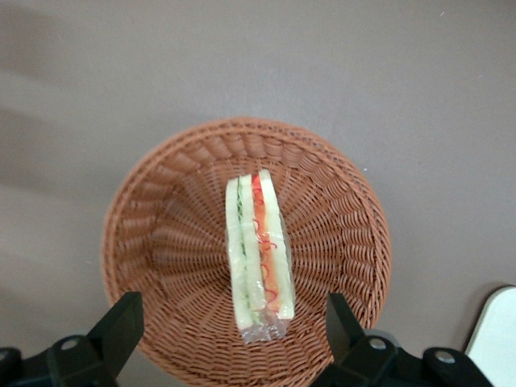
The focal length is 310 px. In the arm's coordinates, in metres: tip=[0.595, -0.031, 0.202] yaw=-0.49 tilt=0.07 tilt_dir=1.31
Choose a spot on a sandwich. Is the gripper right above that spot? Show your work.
Sandwich: pixel (258, 253)
Where the gripper would land: (247, 247)
Offset right in the picture ≈ 0.010 m
Offset up in the picture ≈ -0.005 m
Picture right, in the arm's axes = (cos(yaw), sin(yaw)) = (cos(-0.49), sin(-0.49)) = (0.882, -0.471)
Picture up, in the arm's axes = (-sin(yaw), cos(yaw)) = (0.471, 0.882)
Move = offset right × picture right + offset up × picture up = 0.010 × (0.882, -0.471) + (-0.005) × (0.471, 0.882) = (0.006, -0.009) m
Target = tip + move = (0.595, -0.031) + (0.006, -0.009) = (0.601, -0.040) m
Length of the move = √(0.006² + (-0.009)²) = 0.011 m
Lined up (within 0.02 m)? 0.011 < 0.02, so yes
